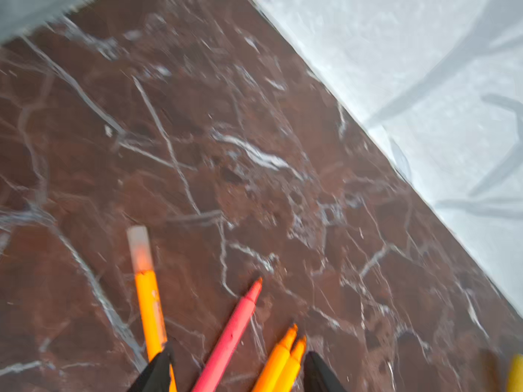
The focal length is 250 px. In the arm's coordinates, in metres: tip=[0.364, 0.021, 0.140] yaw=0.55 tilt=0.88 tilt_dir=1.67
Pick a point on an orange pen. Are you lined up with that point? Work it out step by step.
Orange pen: pixel (151, 310)
Going straight down, the gripper lands at: (163, 337)
Gap right in the image ≈ -0.011 m
Gap up in the image ≈ 0.018 m
Image right, in the arm's axes = (cos(yaw), sin(yaw)) = (cos(0.55), sin(0.55)) = (0.853, 0.523)
Image up, in the arm's axes = (-sin(yaw), cos(yaw)) = (-0.523, 0.853)
Move = gap right * image right + gap up * image up = -0.011 * (0.853, 0.523) + 0.018 * (-0.523, 0.853) = (-0.019, 0.010) m
Target = tip + move = (0.364, 0.021) + (-0.019, 0.010) = (0.345, 0.031) m
Length of the move = sqrt((-0.019)^2 + 0.010^2) = 0.021 m
Lined up (within 0.02 m)? 0.021 >= 0.02, so no
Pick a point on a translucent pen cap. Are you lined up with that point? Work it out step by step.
Translucent pen cap: pixel (138, 245)
Going straight down, the gripper lands at: (163, 337)
Gap right in the image ≈ -0.025 m
Gap up in the image ≈ 0.066 m
Image right, in the arm's axes = (cos(yaw), sin(yaw)) = (cos(0.55), sin(0.55)) = (0.853, 0.523)
Image up, in the arm's axes = (-sin(yaw), cos(yaw)) = (-0.523, 0.853)
Move = gap right * image right + gap up * image up = -0.025 * (0.853, 0.523) + 0.066 * (-0.523, 0.853) = (-0.056, 0.043) m
Target = tip + move = (0.364, 0.021) + (-0.056, 0.043) = (0.308, 0.064) m
Length of the move = sqrt((-0.056)^2 + 0.043^2) = 0.071 m
Lined up (within 0.02 m)? 0.071 >= 0.02, so no
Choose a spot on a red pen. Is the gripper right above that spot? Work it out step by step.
Red pen: pixel (225, 349)
Going straight down, the gripper lands at: (163, 337)
Gap right in the image ≈ 0.051 m
Gap up in the image ≈ -0.012 m
Image right, in the arm's axes = (cos(yaw), sin(yaw)) = (cos(0.55), sin(0.55)) = (0.853, 0.523)
Image up, in the arm's axes = (-sin(yaw), cos(yaw)) = (-0.523, 0.853)
Move = gap right * image right + gap up * image up = 0.051 * (0.853, 0.523) + (-0.012) * (-0.523, 0.853) = (0.050, 0.016) m
Target = tip + move = (0.364, 0.021) + (0.050, 0.016) = (0.414, 0.037) m
Length of the move = sqrt(0.050^2 + 0.016^2) = 0.052 m
Lined up (within 0.02 m)? 0.052 >= 0.02, so no
